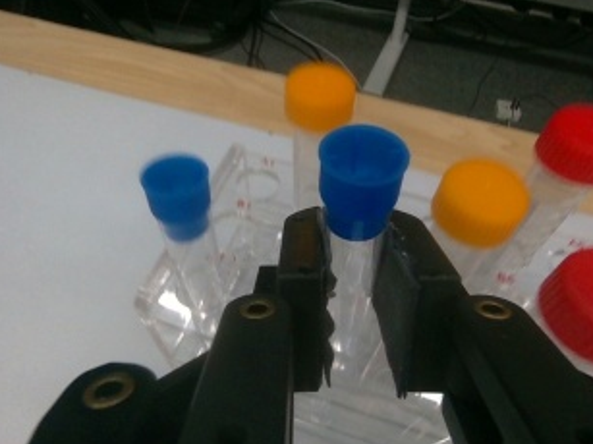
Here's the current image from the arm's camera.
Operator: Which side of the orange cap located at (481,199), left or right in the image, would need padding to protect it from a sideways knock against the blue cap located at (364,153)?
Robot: left
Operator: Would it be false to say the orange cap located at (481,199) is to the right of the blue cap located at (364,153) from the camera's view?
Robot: no
